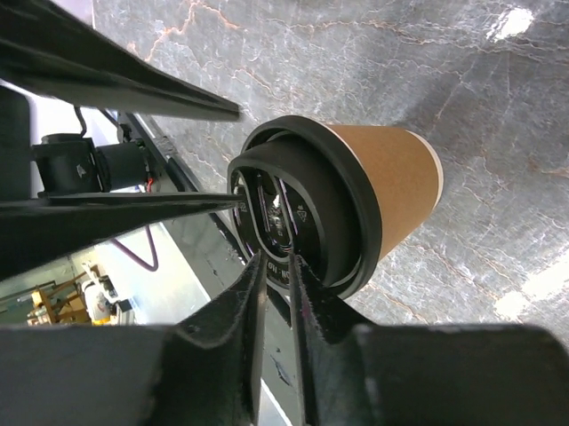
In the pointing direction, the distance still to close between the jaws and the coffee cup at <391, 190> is two centimetres.
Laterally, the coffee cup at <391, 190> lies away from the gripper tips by five centimetres to the right.
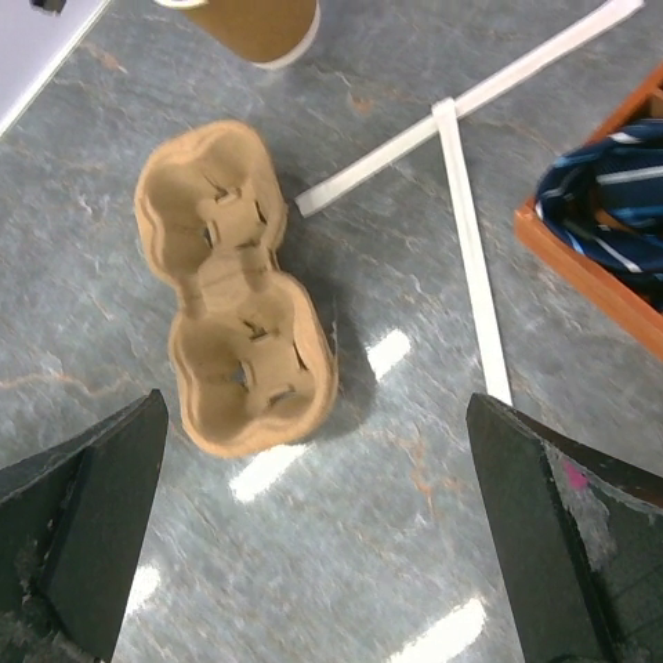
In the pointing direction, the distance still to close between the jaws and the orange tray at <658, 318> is nine centimetres.
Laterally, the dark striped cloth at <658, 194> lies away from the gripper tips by fifteen centimetres to the right.
